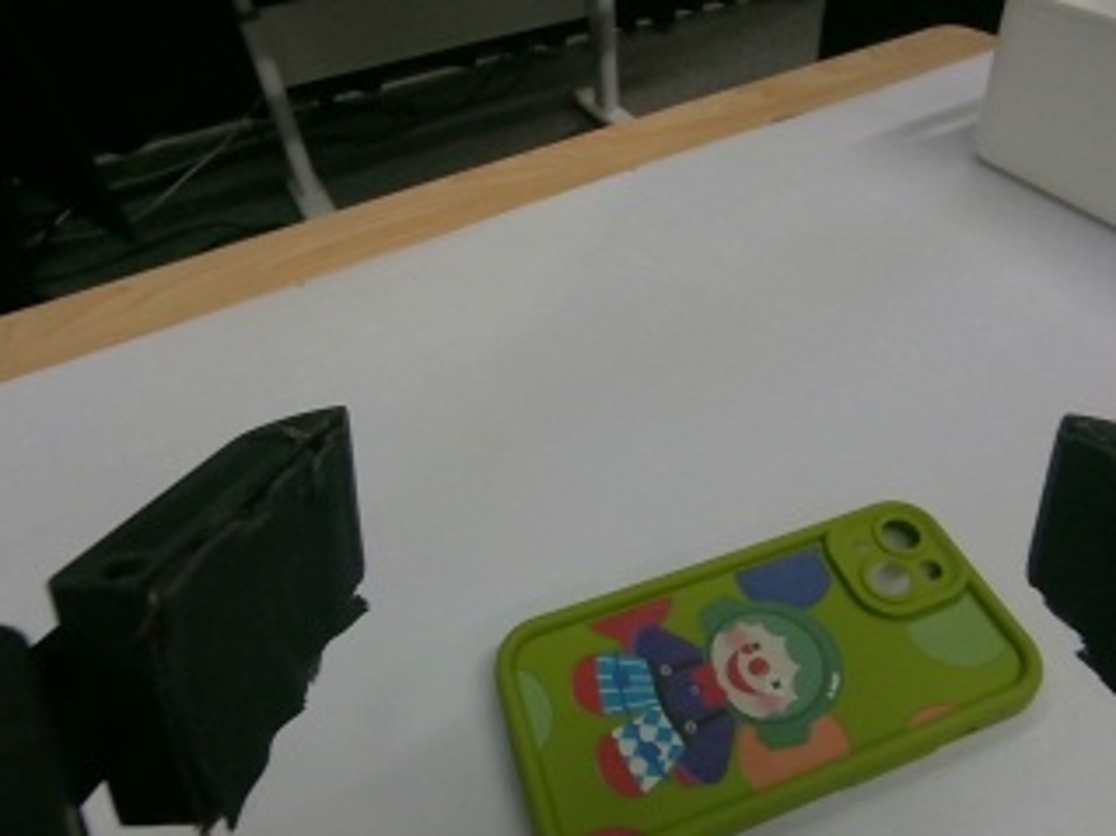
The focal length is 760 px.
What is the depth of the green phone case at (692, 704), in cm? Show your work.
Real size ~ 14.9 cm
Edges: (518, 763), (999, 603)
Apparent size = sqrt((999 - 518)**2 + (763 - 603)**2) = 507 px
Distance = focal length * real size / apparent size = 760 * 14.9 / 507 = 22.3 cm
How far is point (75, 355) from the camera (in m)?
0.369
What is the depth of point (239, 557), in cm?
7.0
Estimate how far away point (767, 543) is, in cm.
24.7
